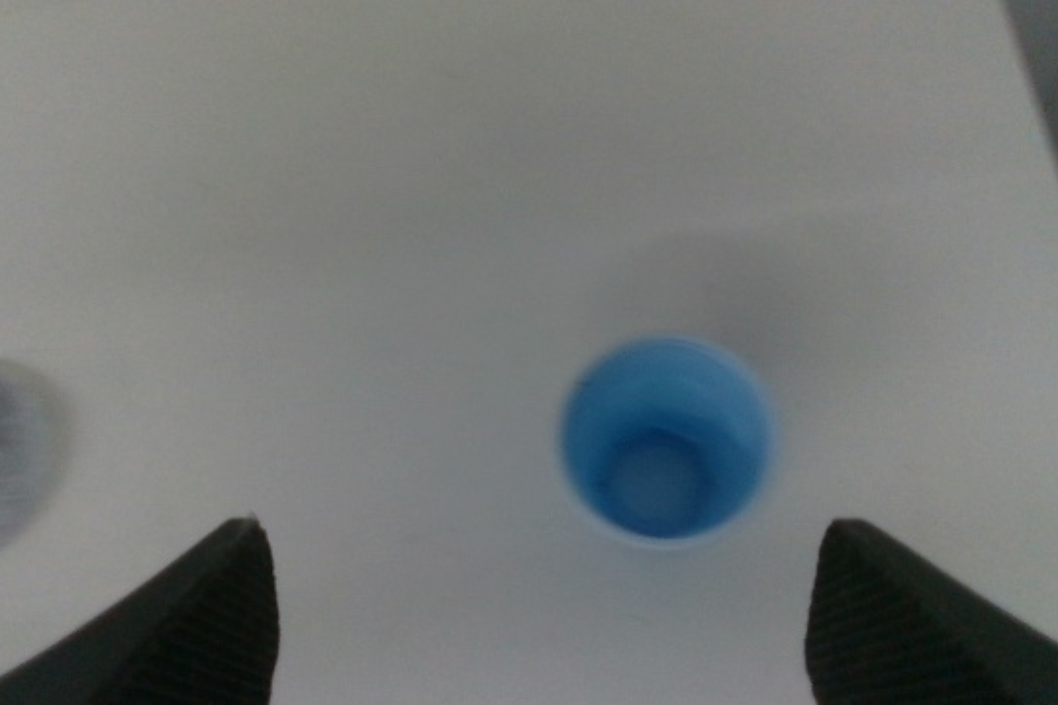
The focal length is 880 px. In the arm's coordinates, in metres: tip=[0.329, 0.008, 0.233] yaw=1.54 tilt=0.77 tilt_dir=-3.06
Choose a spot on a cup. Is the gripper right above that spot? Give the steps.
Cup: at (669, 441)
Spot straight below the gripper: (575, 692)
Gap right in the picture ≈ 0.040 m
Gap up in the picture ≈ 0.092 m
Picture right, in the arm's axes = (cos(yaw), sin(yaw)) = (cos(1.54), sin(1.54)) = (0.031, 1.000)
Picture up, in the arm's axes = (-sin(yaw), cos(yaw)) = (-1.000, 0.031)
Move = gap right × picture right + gap up × picture up = 0.040 × (0.031, 1.000) + 0.092 × (-1.000, 0.031) = (-0.091, 0.043) m
Goal = tip + move = (0.329, 0.008) + (-0.091, 0.043) = (0.238, 0.051) m
Distance to move = √((-0.091)² + 0.043²) = 0.101 m
Lined up (within 0.02 m)? 0.101 ≥ 0.02, so no
